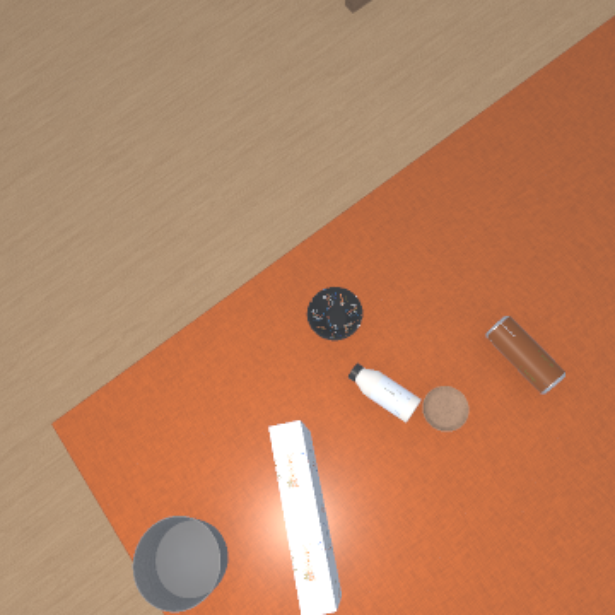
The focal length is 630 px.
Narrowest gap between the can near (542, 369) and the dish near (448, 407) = 9 cm
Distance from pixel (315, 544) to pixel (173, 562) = 29 cm
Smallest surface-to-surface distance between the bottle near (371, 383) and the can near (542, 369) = 15 cm
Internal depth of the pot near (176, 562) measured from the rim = 8 cm
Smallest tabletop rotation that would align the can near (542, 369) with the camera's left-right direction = 51°
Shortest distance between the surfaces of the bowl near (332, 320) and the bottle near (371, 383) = 5 cm
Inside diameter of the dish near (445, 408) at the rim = 7 cm
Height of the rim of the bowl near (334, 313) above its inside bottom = 4 cm
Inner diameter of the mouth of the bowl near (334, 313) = 9 cm
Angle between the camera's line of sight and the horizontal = 72°
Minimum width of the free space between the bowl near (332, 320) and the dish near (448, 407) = 16 cm
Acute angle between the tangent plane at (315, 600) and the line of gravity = 90°
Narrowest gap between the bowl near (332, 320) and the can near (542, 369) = 21 cm
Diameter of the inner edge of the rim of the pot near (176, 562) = 13 cm
